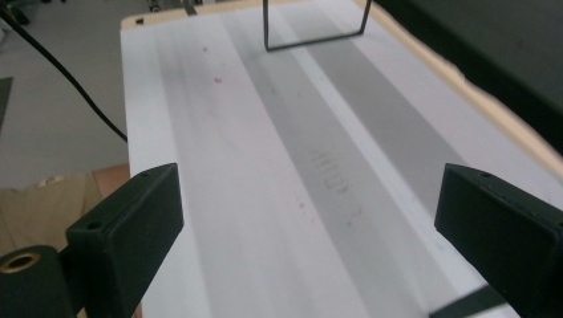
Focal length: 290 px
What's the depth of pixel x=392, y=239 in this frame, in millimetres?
~297 millimeters

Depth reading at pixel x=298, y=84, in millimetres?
~446 millimeters

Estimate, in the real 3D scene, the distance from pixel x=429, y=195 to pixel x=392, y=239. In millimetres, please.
~78 millimeters

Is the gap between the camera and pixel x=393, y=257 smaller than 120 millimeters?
No

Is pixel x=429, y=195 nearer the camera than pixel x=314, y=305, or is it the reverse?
Pixel x=314, y=305

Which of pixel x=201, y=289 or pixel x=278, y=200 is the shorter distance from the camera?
Pixel x=201, y=289

